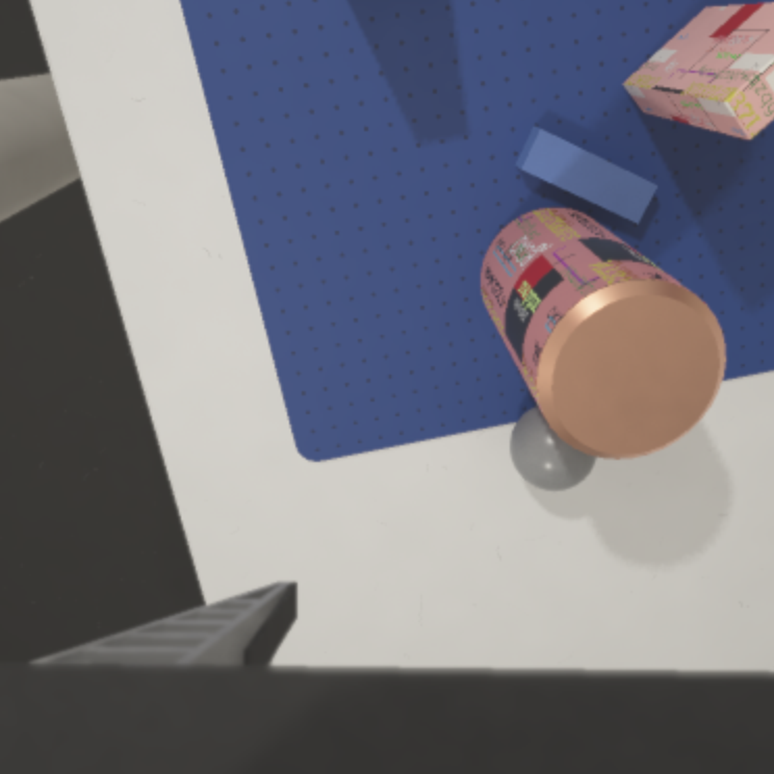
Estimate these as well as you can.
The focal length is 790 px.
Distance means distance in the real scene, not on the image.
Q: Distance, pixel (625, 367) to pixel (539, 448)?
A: 11.4 cm
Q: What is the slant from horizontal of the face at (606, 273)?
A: 90°
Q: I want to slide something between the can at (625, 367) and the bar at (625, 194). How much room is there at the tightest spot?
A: 0.7 cm
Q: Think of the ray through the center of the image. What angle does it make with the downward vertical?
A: 25°
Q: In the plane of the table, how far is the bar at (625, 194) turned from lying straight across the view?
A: 23°
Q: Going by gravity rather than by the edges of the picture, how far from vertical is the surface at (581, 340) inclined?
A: 89°
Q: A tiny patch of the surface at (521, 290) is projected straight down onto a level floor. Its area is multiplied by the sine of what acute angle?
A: 0°
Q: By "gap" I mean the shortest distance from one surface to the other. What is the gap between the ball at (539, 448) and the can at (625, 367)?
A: 2.7 cm
